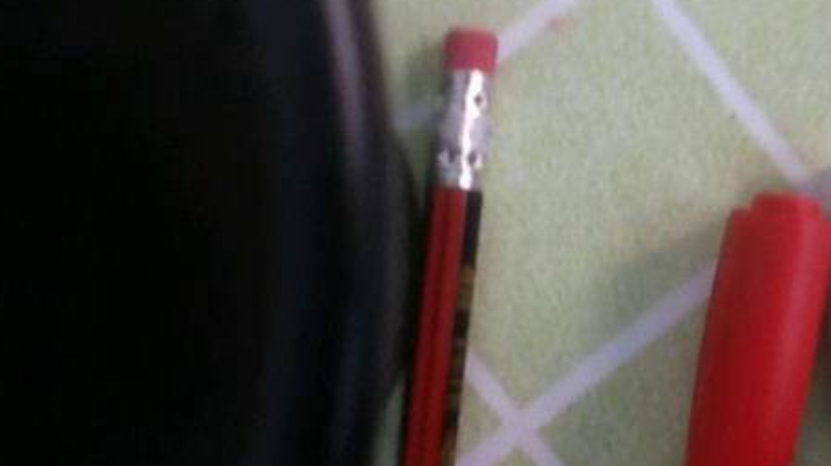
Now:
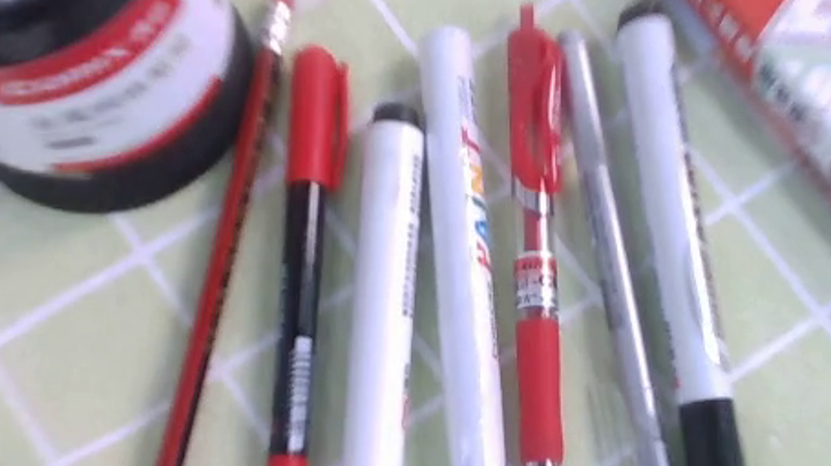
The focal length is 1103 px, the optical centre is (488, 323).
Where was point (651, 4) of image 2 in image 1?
out of view
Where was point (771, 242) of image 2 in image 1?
out of view
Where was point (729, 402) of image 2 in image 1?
out of view
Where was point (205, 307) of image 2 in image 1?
out of view
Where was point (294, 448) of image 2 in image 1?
out of view
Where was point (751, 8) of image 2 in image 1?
out of view
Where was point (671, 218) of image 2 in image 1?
out of view
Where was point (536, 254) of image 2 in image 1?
out of view
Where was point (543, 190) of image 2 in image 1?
out of view
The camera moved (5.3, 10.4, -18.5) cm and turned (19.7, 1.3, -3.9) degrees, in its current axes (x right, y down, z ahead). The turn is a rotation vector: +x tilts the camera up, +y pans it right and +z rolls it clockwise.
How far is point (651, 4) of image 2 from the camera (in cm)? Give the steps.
Same point in image 1: out of view, so can't triangulate
Depth ≈ 31.2 cm
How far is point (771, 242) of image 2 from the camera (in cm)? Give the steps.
Same point in image 1: out of view, so can't triangulate
Depth ≈ 30.9 cm
